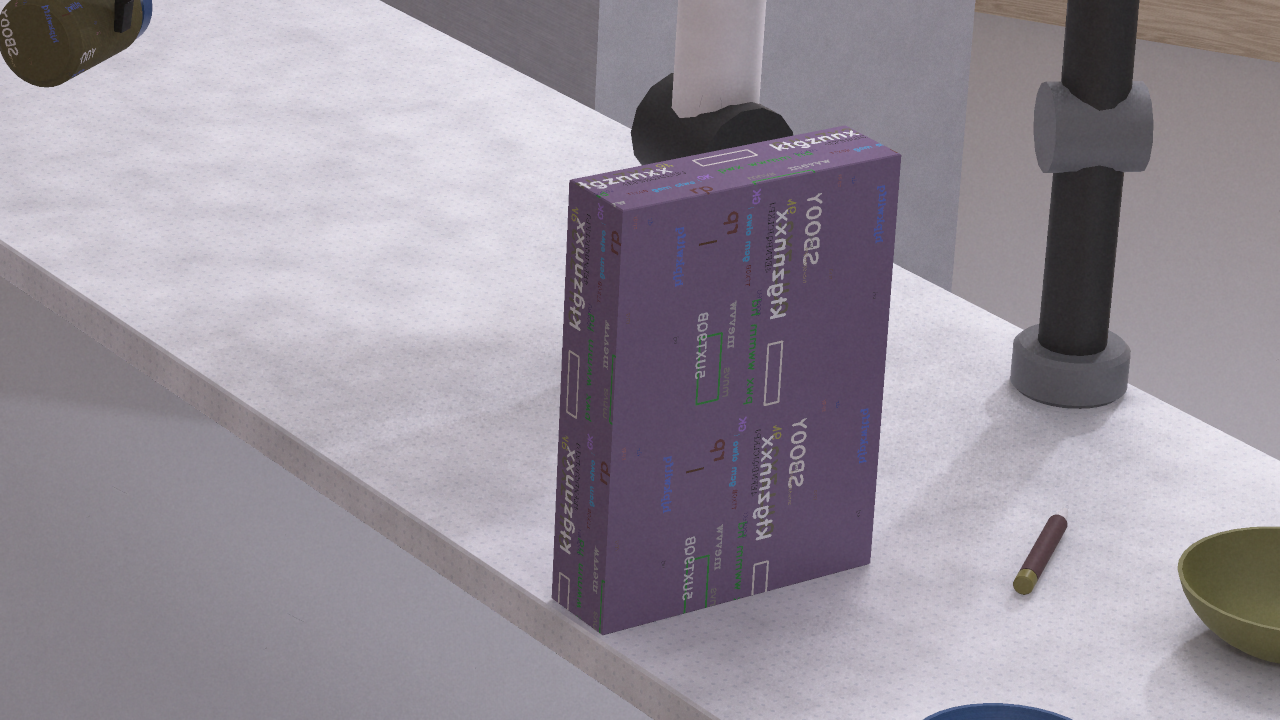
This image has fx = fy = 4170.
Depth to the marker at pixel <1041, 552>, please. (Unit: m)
About 2.71 m.
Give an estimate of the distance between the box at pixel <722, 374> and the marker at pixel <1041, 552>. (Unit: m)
About 0.27 m.
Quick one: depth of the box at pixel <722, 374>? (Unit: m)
About 2.58 m.
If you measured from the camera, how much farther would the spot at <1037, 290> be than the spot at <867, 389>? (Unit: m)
About 2.18 m.
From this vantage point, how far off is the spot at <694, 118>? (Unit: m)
About 2.93 m.
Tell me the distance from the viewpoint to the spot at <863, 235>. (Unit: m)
About 2.61 m.
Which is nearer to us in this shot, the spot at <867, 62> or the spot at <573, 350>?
The spot at <573, 350>.
